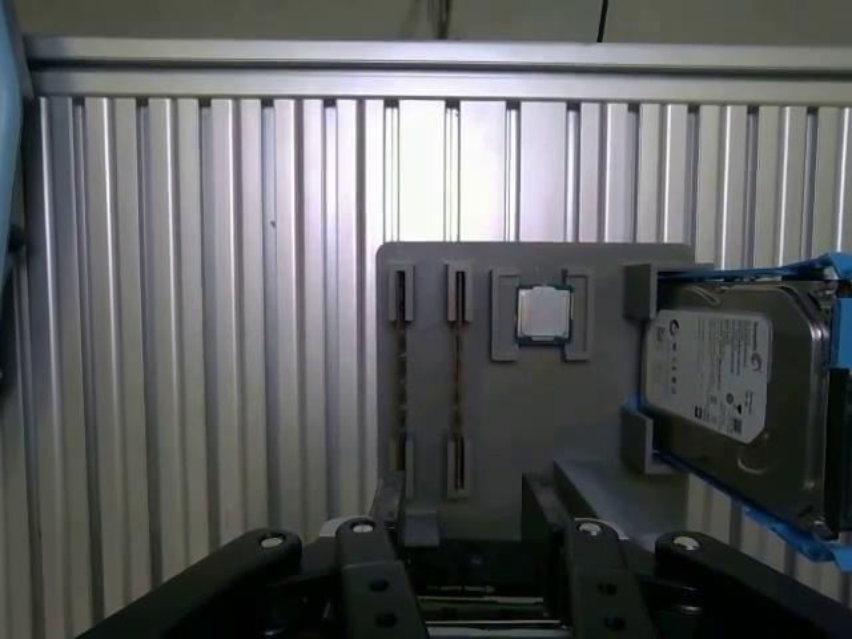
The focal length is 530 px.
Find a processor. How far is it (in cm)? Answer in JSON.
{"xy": [541, 314], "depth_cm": 32.7}
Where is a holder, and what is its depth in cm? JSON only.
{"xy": [533, 412], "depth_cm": 34.2}
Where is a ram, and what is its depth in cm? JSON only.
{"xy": [457, 386], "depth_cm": 33.8}
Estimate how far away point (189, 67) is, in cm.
33.6
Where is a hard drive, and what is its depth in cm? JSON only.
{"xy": [727, 386], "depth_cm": 25.0}
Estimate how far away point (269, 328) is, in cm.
34.3
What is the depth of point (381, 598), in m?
0.083
